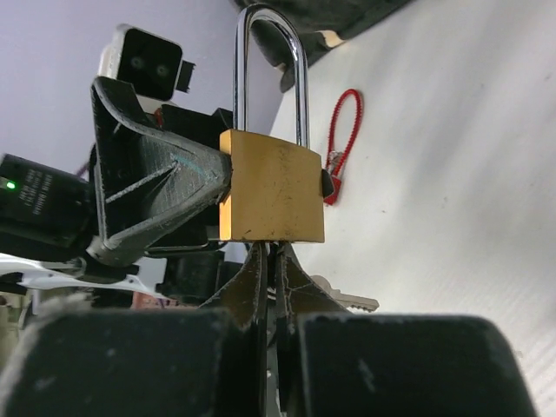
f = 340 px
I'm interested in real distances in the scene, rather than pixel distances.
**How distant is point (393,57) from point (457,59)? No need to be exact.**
0.09 metres

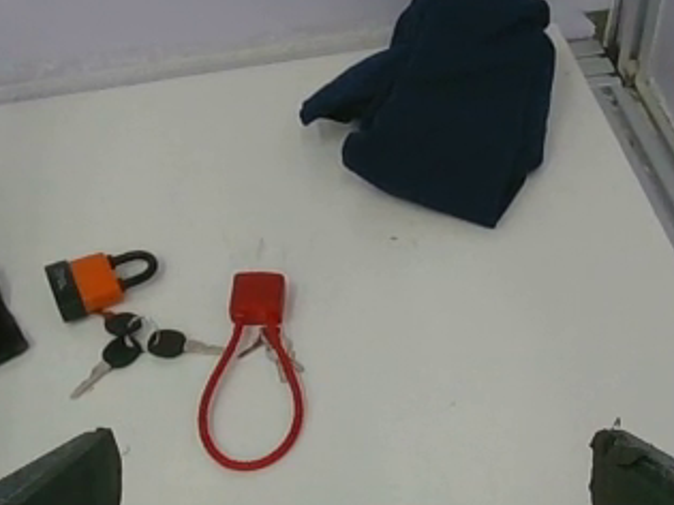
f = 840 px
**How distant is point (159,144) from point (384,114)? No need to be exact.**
0.21 metres

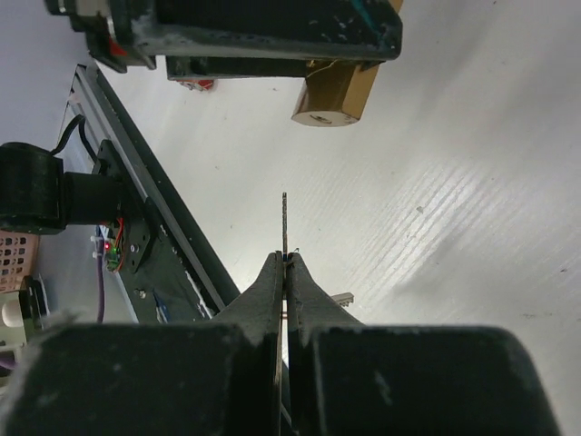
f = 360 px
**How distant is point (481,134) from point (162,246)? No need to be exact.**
0.32 metres

